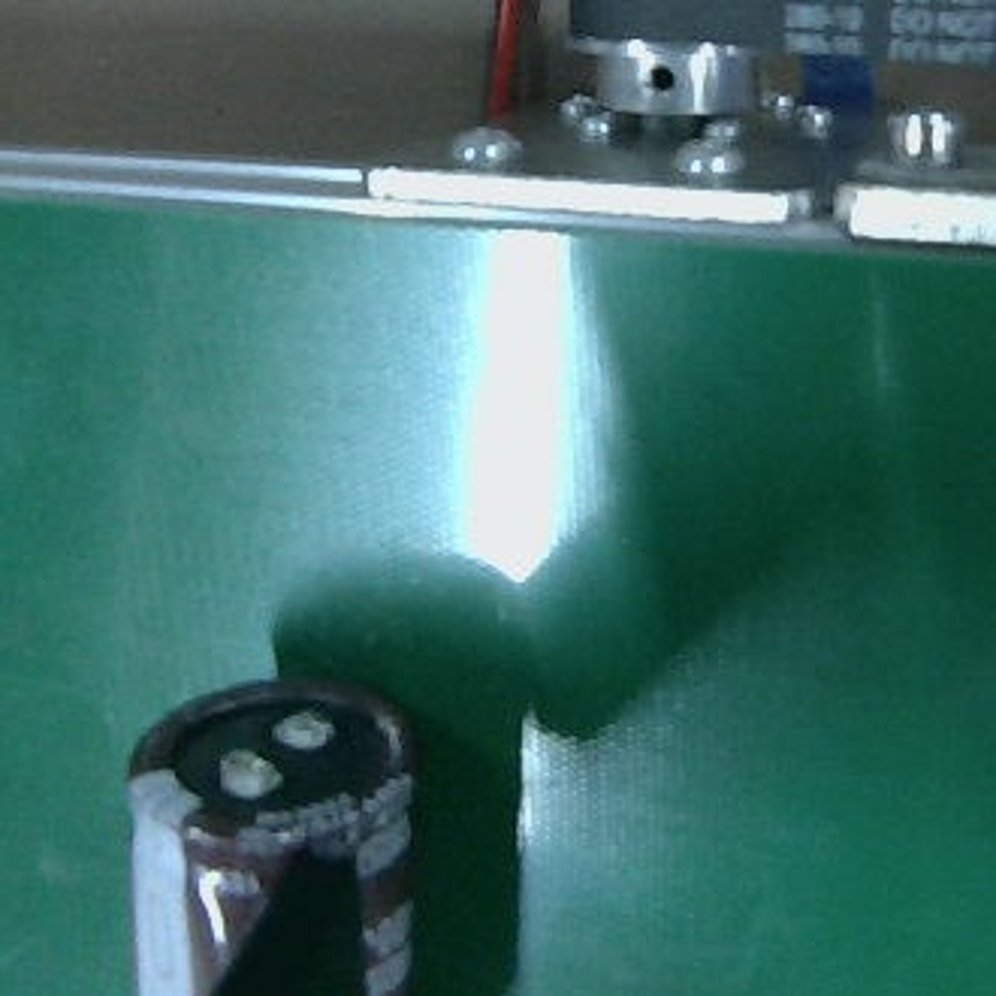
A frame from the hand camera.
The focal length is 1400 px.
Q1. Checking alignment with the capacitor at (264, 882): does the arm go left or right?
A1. It's left for the capacitor at (264, 882).

